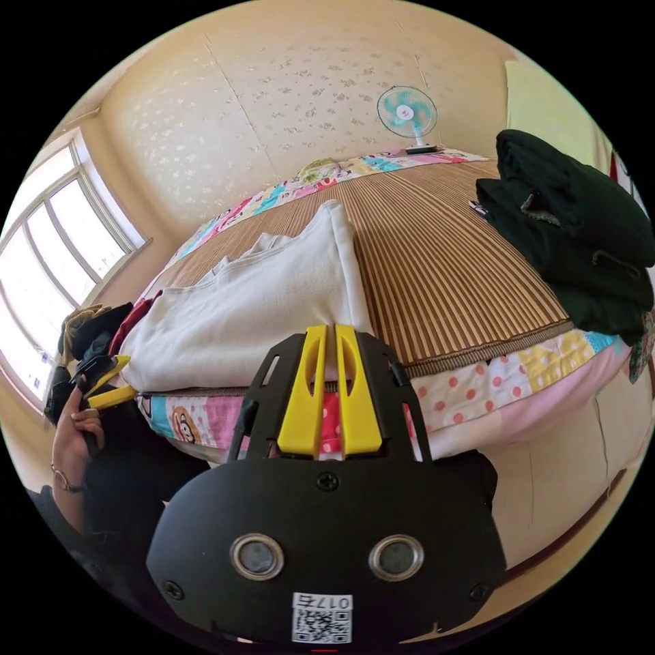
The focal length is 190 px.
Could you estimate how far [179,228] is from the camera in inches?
63.93

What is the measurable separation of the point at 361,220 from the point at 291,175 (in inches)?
60.60

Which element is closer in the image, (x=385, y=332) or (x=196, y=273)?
(x=385, y=332)

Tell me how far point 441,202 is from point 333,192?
0.47 m

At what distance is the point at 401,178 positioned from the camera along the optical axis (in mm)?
572

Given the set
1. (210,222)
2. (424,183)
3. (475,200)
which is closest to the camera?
(475,200)

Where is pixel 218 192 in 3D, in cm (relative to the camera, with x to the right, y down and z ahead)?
(-106.4, -140.7, 139.8)

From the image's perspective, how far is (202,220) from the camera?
5.275 feet

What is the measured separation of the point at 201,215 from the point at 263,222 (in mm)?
1577

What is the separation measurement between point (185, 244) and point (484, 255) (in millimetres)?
2060

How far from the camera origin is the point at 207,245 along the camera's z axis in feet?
3.01

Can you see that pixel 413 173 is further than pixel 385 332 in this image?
Yes

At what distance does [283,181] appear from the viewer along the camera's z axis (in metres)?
1.38

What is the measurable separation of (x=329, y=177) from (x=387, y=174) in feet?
1.46

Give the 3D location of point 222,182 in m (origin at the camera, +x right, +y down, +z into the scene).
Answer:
(-1.001, -1.466, 1.321)

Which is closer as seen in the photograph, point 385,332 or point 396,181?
point 385,332

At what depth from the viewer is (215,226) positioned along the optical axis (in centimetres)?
125.1

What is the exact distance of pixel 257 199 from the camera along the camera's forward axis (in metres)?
1.25

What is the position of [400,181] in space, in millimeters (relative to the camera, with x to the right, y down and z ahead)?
(277, -575, 548)

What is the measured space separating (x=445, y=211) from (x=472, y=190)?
9.19 inches

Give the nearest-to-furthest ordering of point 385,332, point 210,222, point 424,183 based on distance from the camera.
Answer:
point 385,332 < point 424,183 < point 210,222

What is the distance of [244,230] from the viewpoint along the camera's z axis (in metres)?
0.76

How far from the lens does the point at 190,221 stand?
1.59 metres
